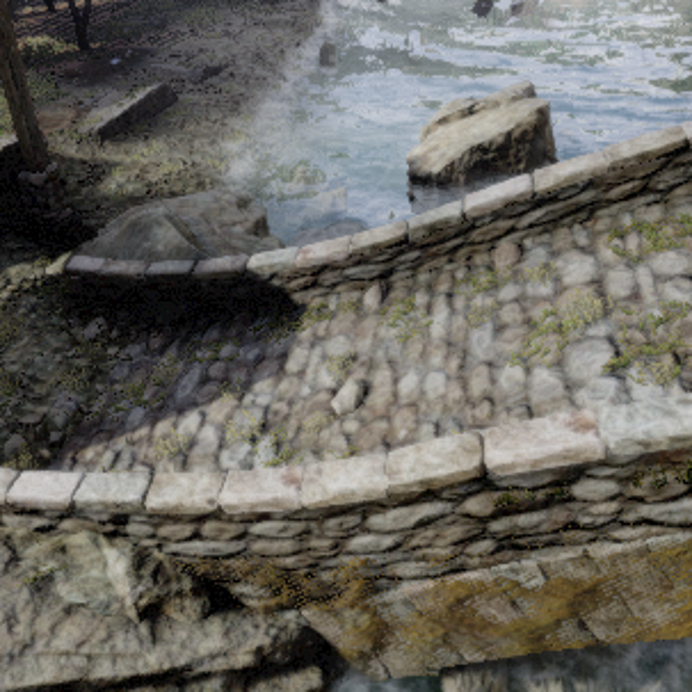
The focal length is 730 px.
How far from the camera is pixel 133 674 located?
6070 millimetres

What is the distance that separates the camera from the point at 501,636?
6.30 metres

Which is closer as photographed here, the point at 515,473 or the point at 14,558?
the point at 515,473

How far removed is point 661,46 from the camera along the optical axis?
29461 mm

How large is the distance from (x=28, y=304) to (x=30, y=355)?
3.61ft

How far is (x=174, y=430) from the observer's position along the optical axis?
25.5 ft

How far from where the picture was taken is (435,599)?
20.3 feet

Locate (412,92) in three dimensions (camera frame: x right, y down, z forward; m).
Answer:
(2.15, -8.51, 23.92)

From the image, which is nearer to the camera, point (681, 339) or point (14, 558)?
point (681, 339)

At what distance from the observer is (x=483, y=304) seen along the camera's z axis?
781 centimetres

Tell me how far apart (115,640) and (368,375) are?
11.1ft

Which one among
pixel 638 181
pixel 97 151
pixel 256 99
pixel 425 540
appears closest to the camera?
pixel 425 540

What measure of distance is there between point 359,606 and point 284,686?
915 millimetres

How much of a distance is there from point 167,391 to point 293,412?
1.75 metres

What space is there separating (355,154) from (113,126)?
633 centimetres

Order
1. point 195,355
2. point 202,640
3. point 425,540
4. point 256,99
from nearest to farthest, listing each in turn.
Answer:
point 425,540 < point 202,640 < point 195,355 < point 256,99

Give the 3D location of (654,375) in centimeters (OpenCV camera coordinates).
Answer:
(226, 16, 604)

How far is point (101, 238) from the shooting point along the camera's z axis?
37.4ft

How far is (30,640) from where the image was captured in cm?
602

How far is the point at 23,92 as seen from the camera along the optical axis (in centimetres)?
1070

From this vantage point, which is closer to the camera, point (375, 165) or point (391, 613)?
point (391, 613)

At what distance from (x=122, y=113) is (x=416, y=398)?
13289mm

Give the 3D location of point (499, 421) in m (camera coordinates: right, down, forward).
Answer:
(1.19, 0.56, 6.43)
